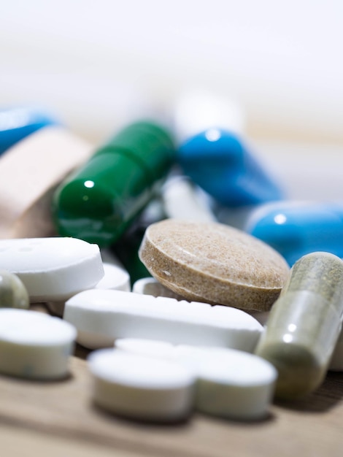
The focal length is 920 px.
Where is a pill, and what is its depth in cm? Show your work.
Location: (157, 320)
Edges: (65, 312), (262, 330)
Apparent size = √((262 - 65)² + (330 - 312)²) = 198 px
True size ≈ 1.6 cm
Distance = focal length × true size / apparent size = 920 × 1.6 / 198 = 7.4 cm
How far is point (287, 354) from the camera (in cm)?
6.9
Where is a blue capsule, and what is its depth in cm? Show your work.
Location: (226, 169)
Edges: (184, 142), (277, 199)
Apparent size = √((277 - 184)² + (199 - 142)²) = 109 px
True size ≈ 1.4 cm
Distance = focal length × true size / apparent size = 920 × 1.4 / 109 = 11.8 cm
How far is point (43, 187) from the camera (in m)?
0.10
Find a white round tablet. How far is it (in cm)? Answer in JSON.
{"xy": [141, 386], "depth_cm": 6.2}
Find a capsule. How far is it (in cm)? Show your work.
Location: (114, 185)
Edges: (66, 234), (165, 131)
Apparent size = √((165 - 66)² + (234 - 131)²) = 143 px
True size ≈ 1.5 cm
Distance = focal length × true size / apparent size = 920 × 1.5 / 143 = 9.7 cm
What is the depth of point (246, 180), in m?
0.12
